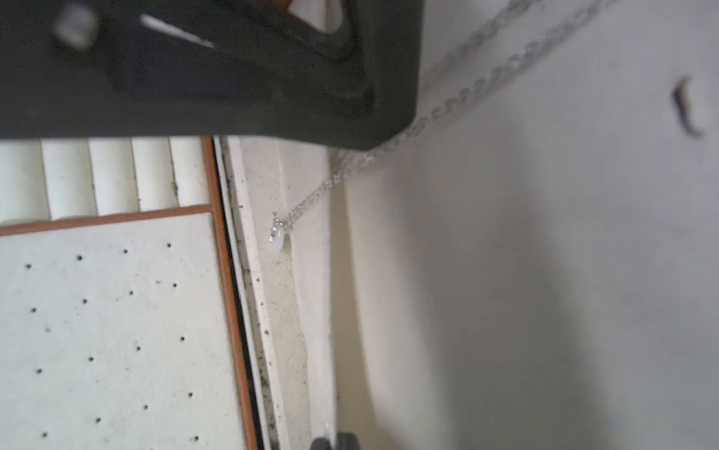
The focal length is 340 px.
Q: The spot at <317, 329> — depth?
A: 5 in
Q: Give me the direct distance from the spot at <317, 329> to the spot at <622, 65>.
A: 5 in
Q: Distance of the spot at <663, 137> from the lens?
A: 2 in
